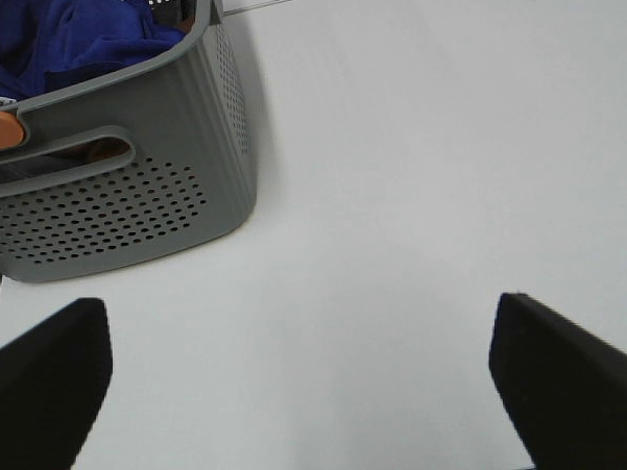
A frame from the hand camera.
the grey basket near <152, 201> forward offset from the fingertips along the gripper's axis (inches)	10.3
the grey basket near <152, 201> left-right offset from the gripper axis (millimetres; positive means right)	-108
